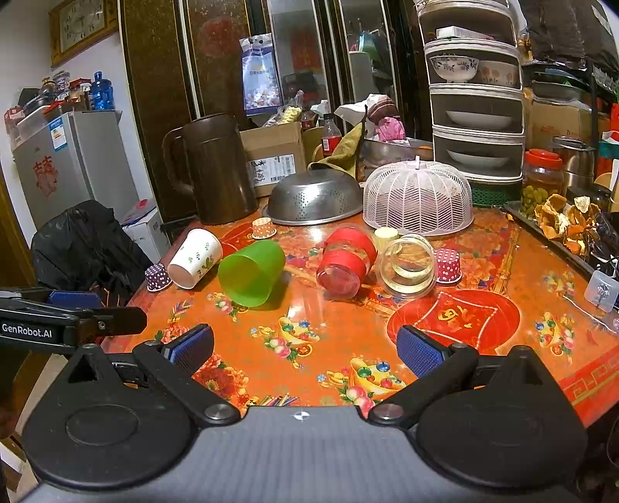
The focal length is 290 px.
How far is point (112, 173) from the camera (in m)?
1.348
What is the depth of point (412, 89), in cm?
108.1
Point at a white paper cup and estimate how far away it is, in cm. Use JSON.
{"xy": [195, 257], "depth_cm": 41.1}
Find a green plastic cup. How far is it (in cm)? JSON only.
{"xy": [252, 272], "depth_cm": 33.9}
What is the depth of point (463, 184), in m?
0.449
